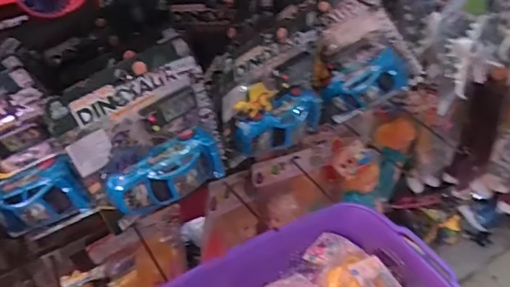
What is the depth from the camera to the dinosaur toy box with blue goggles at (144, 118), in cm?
62.3
